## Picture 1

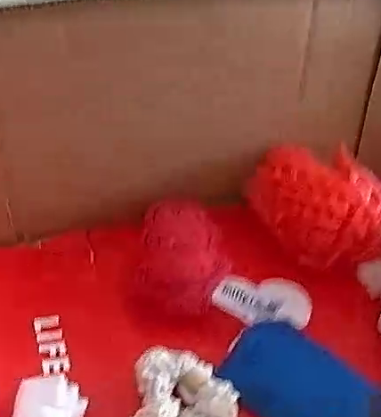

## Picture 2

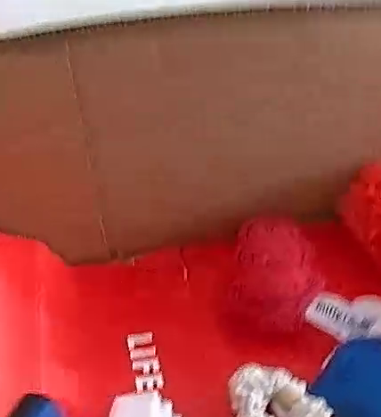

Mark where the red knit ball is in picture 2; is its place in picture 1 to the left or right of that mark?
left

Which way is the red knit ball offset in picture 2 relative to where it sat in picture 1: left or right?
right

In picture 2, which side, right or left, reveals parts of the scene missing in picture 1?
left

